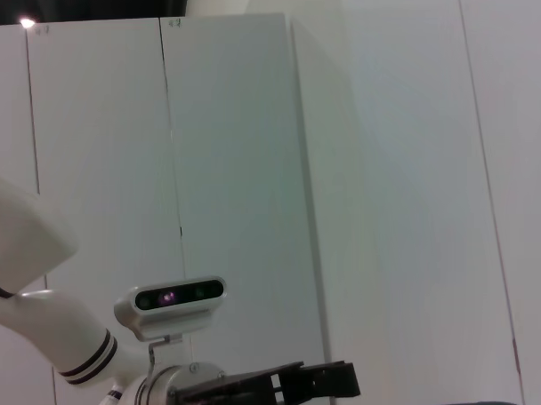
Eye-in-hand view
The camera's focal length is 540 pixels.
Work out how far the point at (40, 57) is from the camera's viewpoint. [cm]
about 127.8 centimetres
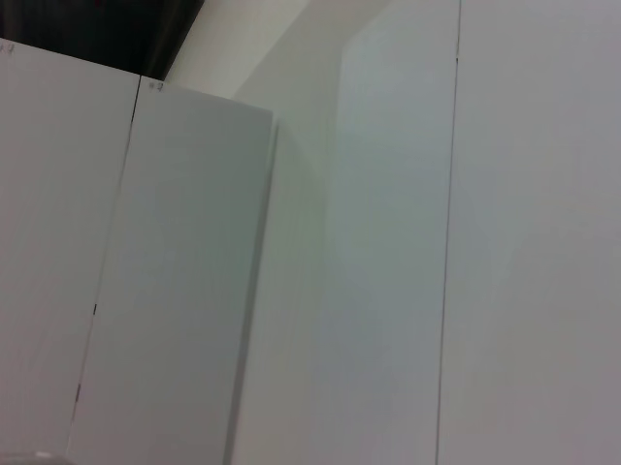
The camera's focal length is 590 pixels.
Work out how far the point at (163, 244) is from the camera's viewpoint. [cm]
about 127.8 centimetres
